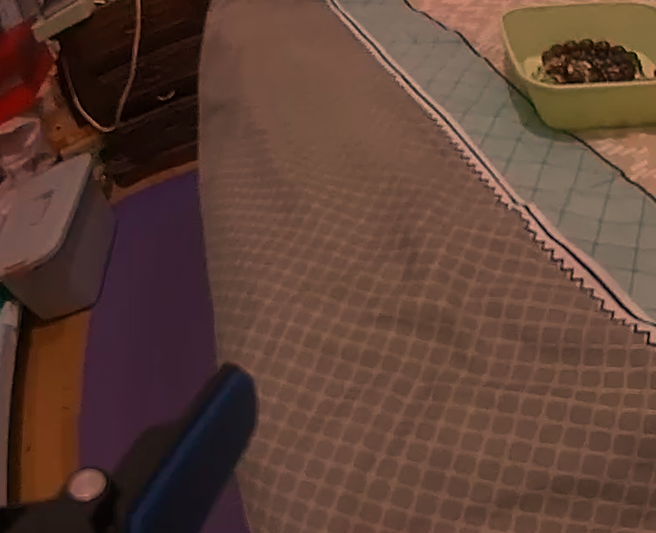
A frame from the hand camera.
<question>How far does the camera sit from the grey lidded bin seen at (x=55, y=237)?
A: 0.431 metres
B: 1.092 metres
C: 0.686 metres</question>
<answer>B</answer>
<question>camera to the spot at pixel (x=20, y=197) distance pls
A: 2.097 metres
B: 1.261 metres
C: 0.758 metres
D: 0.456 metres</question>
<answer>B</answer>
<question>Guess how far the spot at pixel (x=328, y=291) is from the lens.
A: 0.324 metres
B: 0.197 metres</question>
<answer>A</answer>
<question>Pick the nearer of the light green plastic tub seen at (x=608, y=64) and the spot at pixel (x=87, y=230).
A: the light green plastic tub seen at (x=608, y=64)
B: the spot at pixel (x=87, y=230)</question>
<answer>A</answer>
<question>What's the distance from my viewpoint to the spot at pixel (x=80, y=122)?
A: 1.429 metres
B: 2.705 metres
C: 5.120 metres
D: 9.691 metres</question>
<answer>A</answer>
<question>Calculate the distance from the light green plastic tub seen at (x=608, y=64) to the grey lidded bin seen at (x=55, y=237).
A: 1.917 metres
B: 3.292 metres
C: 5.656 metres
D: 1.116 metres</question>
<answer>D</answer>
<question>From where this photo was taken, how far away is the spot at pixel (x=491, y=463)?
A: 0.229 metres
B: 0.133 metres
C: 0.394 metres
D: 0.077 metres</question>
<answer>A</answer>
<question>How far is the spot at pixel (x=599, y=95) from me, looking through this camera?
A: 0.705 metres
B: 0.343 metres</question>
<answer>B</answer>
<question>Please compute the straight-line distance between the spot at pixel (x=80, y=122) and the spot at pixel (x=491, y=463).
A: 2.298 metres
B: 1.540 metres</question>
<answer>B</answer>
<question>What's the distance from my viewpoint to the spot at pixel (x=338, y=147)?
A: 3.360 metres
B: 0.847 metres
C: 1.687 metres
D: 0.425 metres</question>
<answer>D</answer>
